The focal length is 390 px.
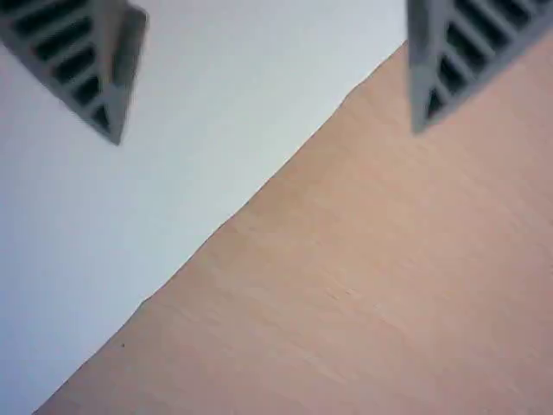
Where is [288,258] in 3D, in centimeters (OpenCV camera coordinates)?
(0.9, 3.8, 29.2)

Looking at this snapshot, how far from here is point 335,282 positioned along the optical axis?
293mm

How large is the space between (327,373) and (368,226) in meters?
0.11

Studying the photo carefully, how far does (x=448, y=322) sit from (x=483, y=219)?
0.284 ft

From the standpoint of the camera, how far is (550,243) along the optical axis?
29.7cm

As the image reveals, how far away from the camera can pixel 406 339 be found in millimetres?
277

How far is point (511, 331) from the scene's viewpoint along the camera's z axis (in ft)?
0.89

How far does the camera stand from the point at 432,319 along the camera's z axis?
0.923 ft

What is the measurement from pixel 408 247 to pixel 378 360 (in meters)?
0.09

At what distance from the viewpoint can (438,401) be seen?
9.90 inches

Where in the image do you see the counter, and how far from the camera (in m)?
(363, 286), 0.292 m

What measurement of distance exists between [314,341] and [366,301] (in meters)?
0.05

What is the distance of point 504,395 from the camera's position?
246mm

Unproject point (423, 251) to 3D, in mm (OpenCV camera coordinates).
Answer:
(113, 33, 299)

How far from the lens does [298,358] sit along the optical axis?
0.27 m
